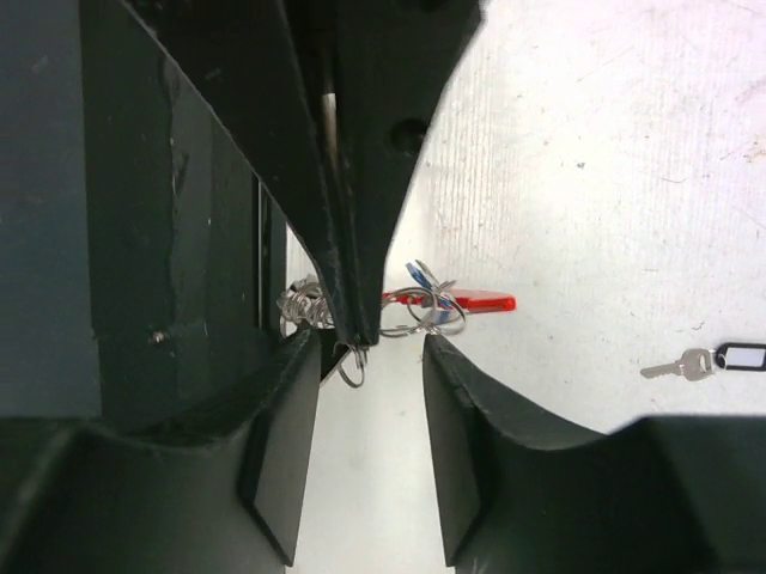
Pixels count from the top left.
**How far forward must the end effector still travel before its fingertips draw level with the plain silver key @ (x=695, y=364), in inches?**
~4.1 in

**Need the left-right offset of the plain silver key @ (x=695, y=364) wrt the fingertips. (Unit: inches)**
9.7 in to the right

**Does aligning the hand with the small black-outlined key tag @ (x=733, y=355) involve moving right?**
yes

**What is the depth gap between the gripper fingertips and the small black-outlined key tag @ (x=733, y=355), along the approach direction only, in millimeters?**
~107 mm

